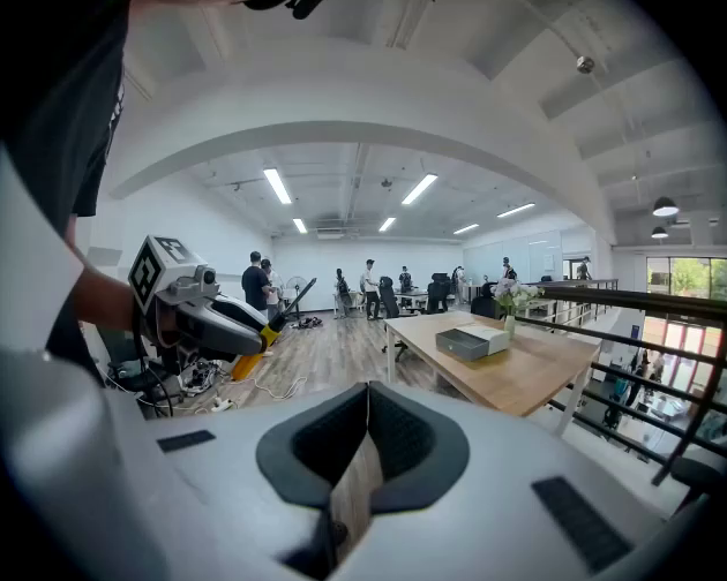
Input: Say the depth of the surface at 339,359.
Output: The camera is 240.2 cm from the surface at 339,359.
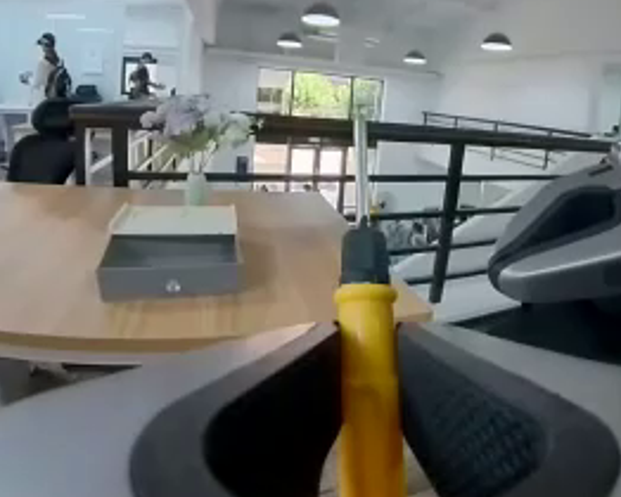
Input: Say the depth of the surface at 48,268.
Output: The camera is 63.2 cm from the surface at 48,268.
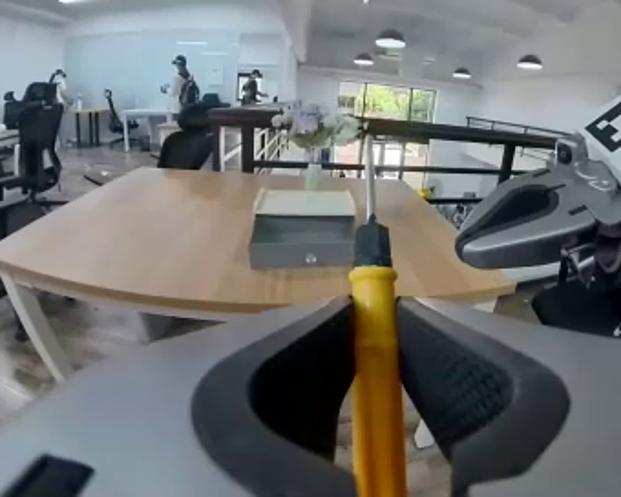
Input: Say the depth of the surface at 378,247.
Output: The camera is 12.2 cm from the surface at 378,247.
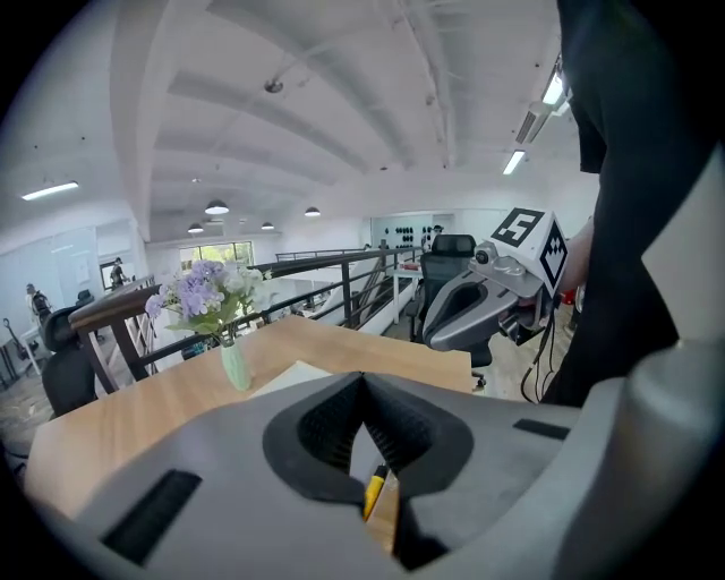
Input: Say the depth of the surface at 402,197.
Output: The camera is 486.1 cm from the surface at 402,197.
